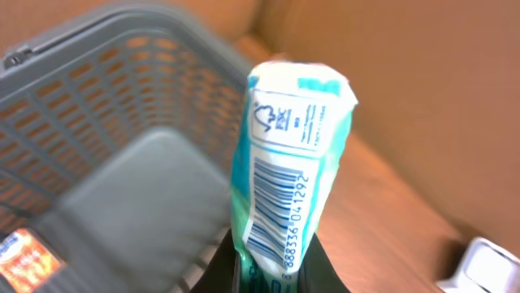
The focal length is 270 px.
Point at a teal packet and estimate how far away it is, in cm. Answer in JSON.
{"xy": [301, 102], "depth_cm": 5.5}
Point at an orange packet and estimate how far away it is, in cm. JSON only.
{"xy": [29, 264], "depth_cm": 35.9}
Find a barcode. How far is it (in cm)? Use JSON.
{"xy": [275, 177], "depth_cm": 5.9}
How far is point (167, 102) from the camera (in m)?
0.437
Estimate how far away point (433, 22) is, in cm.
43.2
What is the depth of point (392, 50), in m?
0.509
